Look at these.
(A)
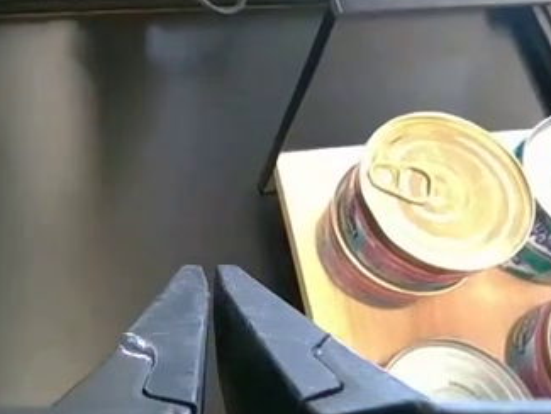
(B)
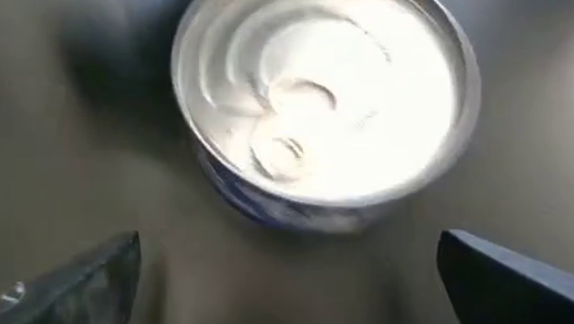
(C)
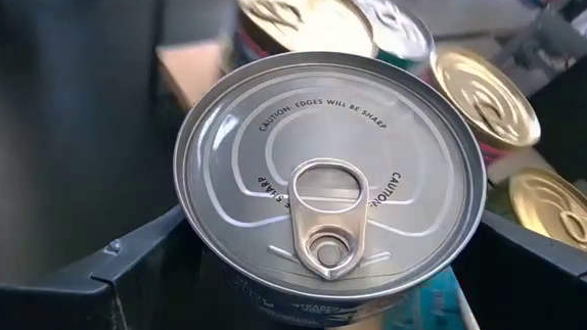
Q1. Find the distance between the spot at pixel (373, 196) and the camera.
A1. 85 millimeters.

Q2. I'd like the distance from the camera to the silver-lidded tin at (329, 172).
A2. 88 millimeters.

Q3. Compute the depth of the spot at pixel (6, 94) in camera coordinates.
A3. 242 millimeters.

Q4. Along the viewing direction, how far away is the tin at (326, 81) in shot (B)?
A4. 108 millimeters.

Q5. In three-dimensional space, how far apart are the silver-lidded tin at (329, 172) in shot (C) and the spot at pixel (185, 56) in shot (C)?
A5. 214 millimeters.

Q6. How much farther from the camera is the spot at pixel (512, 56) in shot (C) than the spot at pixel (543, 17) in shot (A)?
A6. 1359 millimeters.

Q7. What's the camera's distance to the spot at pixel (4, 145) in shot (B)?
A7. 145 millimeters.

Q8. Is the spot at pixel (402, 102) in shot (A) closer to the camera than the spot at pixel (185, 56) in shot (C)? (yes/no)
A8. No.

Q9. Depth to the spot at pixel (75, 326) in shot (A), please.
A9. 347 millimeters.

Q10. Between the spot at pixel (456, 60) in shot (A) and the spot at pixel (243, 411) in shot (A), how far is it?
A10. 491 millimeters.

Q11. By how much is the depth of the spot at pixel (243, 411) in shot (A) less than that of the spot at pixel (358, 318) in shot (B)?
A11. 46 millimeters.

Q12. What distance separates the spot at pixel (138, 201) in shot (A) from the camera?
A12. 395 millimeters.

